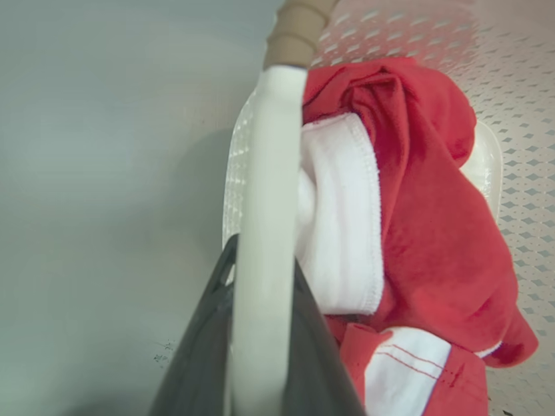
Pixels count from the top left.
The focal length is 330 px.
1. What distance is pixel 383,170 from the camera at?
about 5.6 in
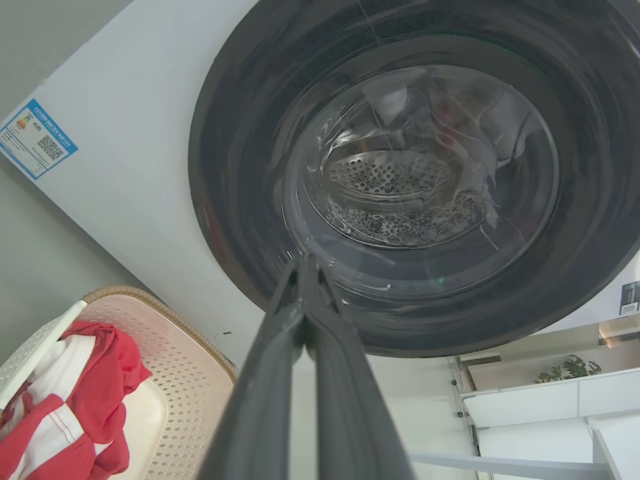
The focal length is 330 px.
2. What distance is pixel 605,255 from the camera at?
about 13.7 in
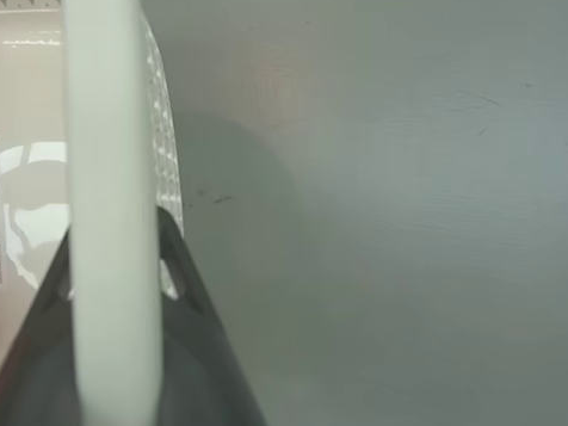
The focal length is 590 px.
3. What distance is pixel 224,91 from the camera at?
about 12.6 in
